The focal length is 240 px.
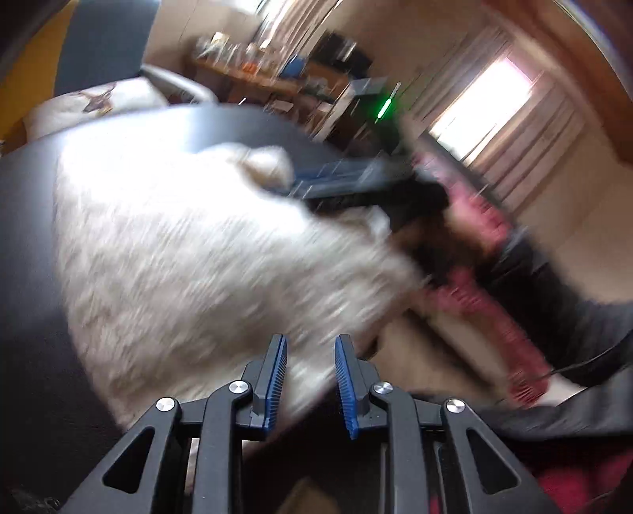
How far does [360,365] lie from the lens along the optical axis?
0.303 feet

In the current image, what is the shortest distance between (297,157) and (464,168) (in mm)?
2740

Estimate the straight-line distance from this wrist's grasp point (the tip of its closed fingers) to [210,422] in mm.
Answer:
78

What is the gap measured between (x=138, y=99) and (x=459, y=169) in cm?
295.6

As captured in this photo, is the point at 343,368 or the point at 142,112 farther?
the point at 142,112

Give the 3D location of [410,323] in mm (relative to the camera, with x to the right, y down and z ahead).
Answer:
(562, 277, 1282)

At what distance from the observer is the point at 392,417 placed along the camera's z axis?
0.062m

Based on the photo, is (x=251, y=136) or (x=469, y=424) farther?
(x=251, y=136)

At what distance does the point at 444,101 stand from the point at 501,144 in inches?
33.36

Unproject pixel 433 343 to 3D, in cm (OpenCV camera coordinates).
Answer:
(73.6, 41.4, 128.6)

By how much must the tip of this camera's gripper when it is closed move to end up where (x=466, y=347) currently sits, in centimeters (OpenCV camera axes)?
(89.3, 38.4, 101.4)

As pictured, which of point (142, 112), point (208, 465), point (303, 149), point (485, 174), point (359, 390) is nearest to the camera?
point (208, 465)

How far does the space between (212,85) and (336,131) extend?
171.7 centimetres

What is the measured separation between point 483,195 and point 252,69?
9.020ft

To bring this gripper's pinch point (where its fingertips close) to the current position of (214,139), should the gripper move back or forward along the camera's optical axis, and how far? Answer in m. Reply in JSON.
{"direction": "forward", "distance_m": 0.208}

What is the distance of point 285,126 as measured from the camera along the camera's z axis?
0.545 m

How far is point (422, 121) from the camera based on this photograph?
2.152 metres

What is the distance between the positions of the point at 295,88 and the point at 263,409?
147.1 cm

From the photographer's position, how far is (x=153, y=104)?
493 mm

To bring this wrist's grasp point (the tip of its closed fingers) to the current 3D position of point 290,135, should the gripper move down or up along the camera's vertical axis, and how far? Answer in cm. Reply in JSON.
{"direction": "up", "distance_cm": 36.6}

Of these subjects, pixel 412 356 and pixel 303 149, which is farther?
pixel 412 356

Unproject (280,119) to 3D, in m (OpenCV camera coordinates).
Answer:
(-0.084, -0.432, 0.575)

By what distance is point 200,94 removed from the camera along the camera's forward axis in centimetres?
48.8

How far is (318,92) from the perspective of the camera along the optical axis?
1369 mm

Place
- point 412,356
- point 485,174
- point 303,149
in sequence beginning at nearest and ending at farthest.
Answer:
point 303,149 < point 412,356 < point 485,174

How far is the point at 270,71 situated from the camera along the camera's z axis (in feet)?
3.505

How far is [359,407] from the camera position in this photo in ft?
0.233
